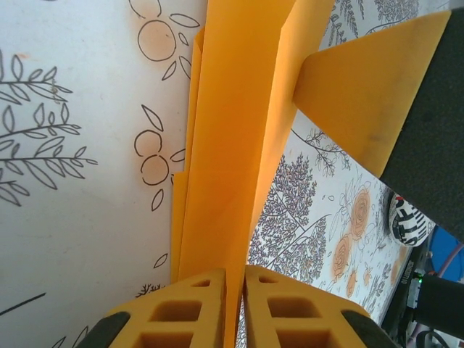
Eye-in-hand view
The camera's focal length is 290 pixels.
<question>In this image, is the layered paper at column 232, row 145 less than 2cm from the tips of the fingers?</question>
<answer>nope</answer>
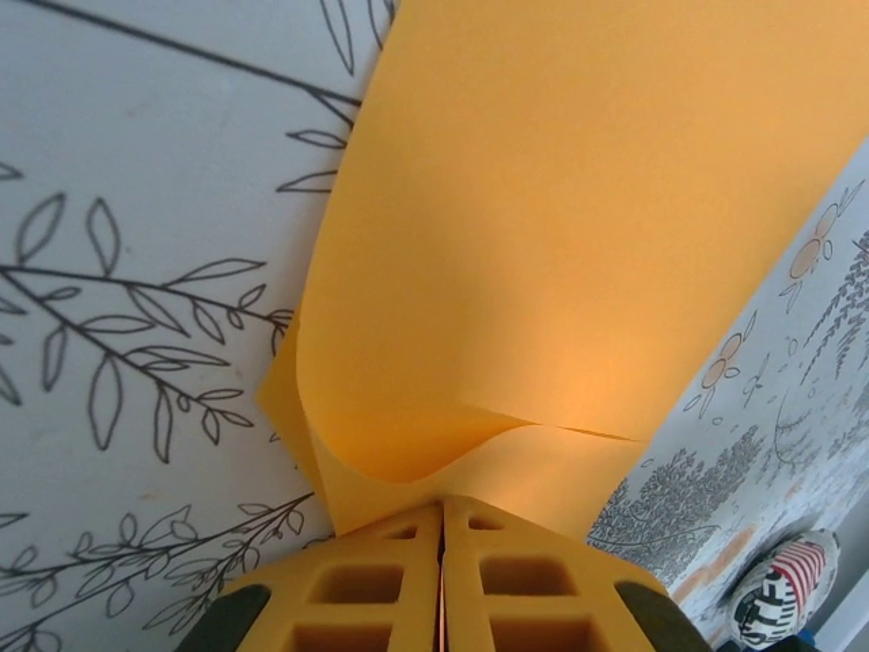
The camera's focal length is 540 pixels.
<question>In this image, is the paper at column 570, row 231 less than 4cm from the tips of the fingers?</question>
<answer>nope</answer>
